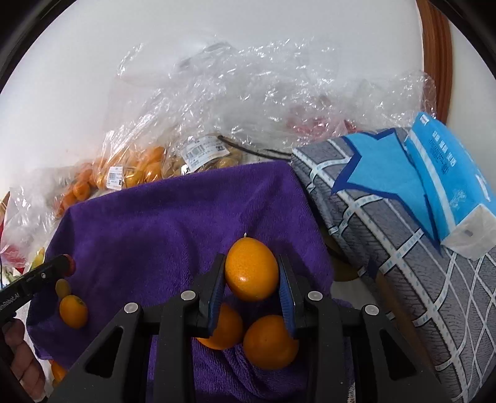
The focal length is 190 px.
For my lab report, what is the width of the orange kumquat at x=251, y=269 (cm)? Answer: I'd estimate 3.0 cm.
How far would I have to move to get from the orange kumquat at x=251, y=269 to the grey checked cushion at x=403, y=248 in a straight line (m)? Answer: roughly 0.093 m
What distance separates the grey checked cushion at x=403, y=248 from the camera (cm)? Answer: I'd say 8.7 cm.
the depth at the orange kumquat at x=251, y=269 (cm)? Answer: Looks like 9.8 cm.
